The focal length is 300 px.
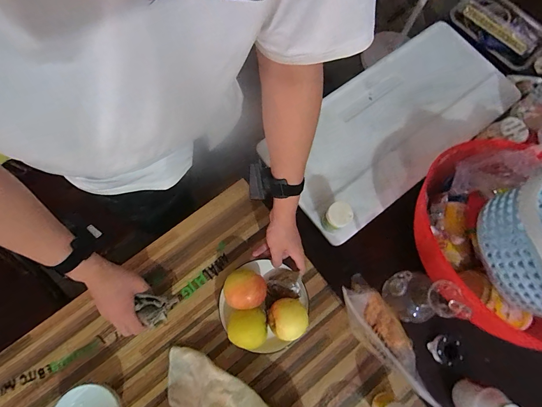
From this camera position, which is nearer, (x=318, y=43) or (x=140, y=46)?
(x=140, y=46)

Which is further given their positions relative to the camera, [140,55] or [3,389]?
[3,389]

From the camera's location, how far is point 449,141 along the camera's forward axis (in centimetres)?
71.1

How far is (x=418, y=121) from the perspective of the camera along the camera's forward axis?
73.2cm

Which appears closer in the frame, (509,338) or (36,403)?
(509,338)

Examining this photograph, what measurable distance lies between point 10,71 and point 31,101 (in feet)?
0.102

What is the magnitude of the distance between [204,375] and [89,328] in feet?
0.844

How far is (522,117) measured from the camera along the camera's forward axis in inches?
28.49

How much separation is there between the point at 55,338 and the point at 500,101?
1.147 metres

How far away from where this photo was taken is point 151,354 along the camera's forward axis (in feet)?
1.927

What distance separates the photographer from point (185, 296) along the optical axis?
0.624 meters

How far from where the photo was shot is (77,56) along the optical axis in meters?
0.240

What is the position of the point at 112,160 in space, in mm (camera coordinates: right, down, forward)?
(-202, -54, 382)

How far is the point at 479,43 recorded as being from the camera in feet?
2.621

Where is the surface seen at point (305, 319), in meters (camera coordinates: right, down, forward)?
(0.062, 0.207, 0.538)

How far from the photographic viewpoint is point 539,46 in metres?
0.828

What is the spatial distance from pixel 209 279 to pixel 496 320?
504mm

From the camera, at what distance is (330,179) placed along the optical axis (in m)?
0.687

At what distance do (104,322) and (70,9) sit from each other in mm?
574

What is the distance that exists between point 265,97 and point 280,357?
480mm

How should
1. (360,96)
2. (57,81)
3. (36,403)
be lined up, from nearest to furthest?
(57,81) < (36,403) < (360,96)

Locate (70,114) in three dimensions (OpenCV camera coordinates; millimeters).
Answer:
(-188, -84, 283)

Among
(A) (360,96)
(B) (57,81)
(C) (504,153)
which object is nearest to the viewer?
(B) (57,81)
